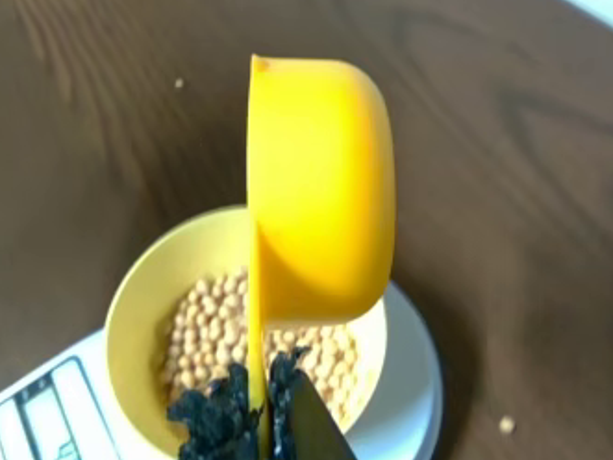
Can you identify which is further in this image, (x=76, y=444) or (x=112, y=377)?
(x=76, y=444)

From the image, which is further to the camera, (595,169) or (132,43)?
(132,43)

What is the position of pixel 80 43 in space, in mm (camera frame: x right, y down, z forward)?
(-191, -157, 485)

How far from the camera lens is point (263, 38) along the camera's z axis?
1.537 ft

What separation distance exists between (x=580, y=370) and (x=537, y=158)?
0.14 m

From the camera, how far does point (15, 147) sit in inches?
16.76

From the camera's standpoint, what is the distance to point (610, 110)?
404 millimetres

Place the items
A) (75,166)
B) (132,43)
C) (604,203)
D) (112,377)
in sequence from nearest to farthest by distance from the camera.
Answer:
(112,377)
(604,203)
(75,166)
(132,43)

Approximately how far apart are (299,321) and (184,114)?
0.35 metres

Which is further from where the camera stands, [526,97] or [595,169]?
[526,97]

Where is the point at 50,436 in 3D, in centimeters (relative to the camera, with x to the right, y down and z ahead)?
(-12.9, 10.5, 29.5)

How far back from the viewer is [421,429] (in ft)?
0.88

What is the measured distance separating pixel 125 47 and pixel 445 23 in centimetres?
25.4

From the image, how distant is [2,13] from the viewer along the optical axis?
0.52 metres

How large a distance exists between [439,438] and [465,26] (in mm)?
301

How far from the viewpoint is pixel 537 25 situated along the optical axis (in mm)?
452

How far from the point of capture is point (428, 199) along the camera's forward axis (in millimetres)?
377

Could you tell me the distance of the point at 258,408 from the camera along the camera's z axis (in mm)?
83

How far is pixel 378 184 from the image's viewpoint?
0.351 ft

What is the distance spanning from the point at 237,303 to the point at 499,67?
0.27 m

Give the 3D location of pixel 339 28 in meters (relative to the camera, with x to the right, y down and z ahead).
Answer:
(0.025, -0.157, 0.468)

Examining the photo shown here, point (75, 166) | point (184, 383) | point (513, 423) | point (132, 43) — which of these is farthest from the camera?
point (132, 43)

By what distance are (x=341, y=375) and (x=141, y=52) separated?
0.32 m
